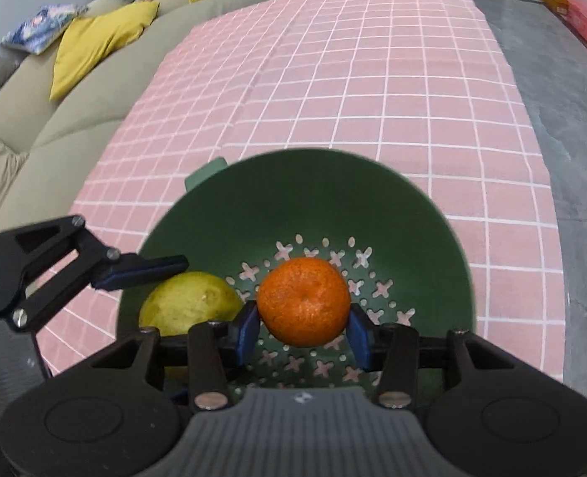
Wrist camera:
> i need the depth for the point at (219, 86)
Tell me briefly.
423mm from the camera.
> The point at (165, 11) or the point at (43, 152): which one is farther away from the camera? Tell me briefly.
My answer is the point at (165, 11).
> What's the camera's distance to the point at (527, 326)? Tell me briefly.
161mm or so.
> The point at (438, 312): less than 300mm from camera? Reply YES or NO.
YES
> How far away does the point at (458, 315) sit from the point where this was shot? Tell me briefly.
Roughly 127mm from the viewpoint.
